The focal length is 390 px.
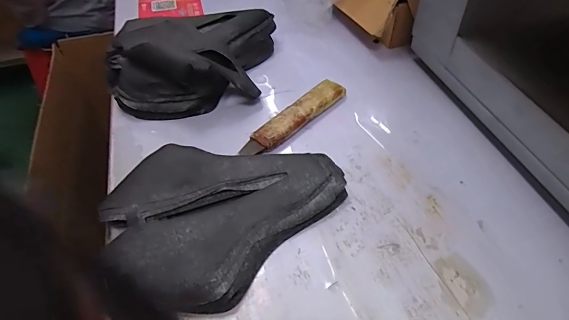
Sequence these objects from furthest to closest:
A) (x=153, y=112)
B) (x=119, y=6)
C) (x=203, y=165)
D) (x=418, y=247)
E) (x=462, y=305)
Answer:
(x=119, y=6) → (x=153, y=112) → (x=203, y=165) → (x=418, y=247) → (x=462, y=305)

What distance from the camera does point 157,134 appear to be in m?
0.543

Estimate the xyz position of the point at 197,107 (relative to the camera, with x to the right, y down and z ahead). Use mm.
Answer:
(-120, -72, 533)

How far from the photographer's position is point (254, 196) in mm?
423

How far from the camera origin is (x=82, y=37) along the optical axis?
123.3 cm

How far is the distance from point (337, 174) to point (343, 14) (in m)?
0.367

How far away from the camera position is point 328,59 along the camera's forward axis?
0.682m

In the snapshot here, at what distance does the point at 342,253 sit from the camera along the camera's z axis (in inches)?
15.55

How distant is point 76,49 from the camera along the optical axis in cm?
129.2

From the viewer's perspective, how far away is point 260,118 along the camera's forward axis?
54.0 centimetres

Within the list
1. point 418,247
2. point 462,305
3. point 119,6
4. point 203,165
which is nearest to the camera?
point 462,305

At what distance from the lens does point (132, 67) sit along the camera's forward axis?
0.529 meters

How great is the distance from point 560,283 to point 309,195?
253 millimetres

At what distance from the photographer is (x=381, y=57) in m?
0.658

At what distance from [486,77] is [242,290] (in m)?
0.372

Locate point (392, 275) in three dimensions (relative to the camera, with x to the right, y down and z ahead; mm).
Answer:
(104, 111, 380)

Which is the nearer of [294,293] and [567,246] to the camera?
[294,293]

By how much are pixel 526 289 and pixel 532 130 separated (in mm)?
165

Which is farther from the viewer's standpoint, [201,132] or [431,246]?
[201,132]

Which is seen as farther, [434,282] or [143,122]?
[143,122]

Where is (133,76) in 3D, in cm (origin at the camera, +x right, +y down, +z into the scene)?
(-20.6, -11.4, 52.6)

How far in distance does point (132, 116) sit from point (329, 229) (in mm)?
311

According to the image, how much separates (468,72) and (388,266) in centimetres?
27.5
